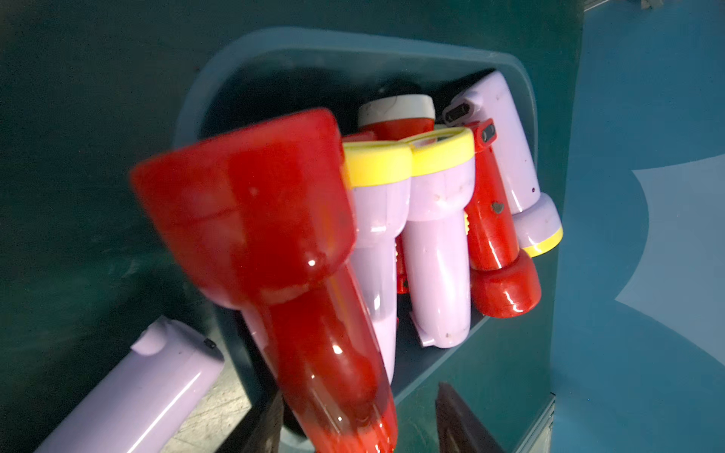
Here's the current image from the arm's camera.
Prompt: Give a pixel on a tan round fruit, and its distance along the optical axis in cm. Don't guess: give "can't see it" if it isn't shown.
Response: can't see it

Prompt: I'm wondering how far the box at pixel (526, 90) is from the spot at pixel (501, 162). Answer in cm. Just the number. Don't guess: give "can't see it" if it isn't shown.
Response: 5.6

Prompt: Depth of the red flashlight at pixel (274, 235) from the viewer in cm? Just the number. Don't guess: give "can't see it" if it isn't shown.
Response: 6.3

